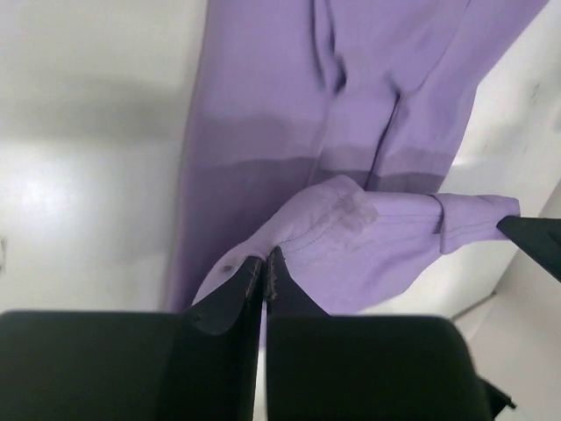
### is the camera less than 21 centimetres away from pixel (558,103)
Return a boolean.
False

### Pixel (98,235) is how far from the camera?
17.5 centimetres

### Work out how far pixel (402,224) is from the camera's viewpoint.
25.1 centimetres

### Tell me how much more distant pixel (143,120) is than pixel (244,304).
7.4 centimetres

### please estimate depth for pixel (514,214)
30.3 centimetres

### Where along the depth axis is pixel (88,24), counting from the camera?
13.2 centimetres

